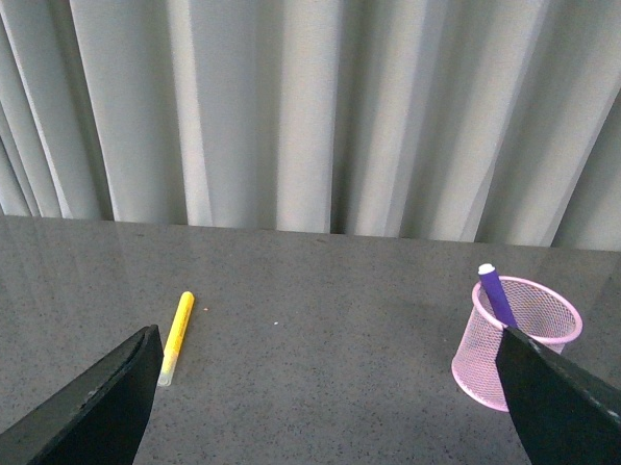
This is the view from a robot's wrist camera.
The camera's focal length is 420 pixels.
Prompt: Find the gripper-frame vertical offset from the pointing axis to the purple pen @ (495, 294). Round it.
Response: You'd move 15 cm down.

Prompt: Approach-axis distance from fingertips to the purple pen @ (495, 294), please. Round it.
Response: Estimated 23 cm.

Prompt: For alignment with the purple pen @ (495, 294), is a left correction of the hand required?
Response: No

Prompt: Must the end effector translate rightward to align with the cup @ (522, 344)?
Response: Yes

